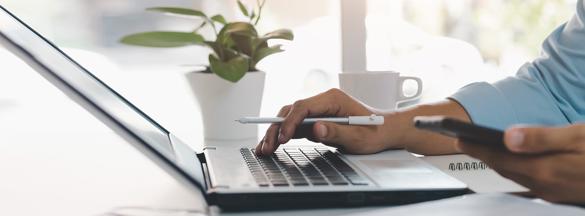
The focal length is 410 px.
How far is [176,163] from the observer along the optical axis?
384mm

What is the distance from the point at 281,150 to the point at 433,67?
1113 millimetres

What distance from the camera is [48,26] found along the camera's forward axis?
4.35ft

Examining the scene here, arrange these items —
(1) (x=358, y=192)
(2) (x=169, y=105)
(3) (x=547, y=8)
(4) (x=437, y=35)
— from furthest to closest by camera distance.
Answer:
1. (3) (x=547, y=8)
2. (4) (x=437, y=35)
3. (2) (x=169, y=105)
4. (1) (x=358, y=192)

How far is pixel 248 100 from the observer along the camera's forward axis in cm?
79

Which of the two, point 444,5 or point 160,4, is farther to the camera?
point 444,5

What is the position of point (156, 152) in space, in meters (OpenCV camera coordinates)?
(-0.13, 0.04, 0.40)

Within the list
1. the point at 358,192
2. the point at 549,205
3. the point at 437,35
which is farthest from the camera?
the point at 437,35

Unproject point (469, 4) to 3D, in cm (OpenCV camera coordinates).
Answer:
(71, -41, 166)

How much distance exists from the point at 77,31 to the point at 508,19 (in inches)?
67.4

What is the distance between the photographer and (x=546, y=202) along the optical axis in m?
0.31

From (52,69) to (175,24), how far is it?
1.00m

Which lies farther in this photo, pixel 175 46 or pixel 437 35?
pixel 437 35

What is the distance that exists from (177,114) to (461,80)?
1064 mm

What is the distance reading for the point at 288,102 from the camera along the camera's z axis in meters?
1.45

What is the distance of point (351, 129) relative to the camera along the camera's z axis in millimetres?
542

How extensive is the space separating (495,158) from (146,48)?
120cm

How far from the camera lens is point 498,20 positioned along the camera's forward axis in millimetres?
1781

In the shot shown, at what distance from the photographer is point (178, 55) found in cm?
133

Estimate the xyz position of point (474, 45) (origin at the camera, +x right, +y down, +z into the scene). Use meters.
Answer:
(0.75, -0.26, 1.70)

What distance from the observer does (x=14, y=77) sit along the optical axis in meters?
1.22

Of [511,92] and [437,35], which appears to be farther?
[437,35]

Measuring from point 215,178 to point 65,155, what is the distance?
1.22 feet
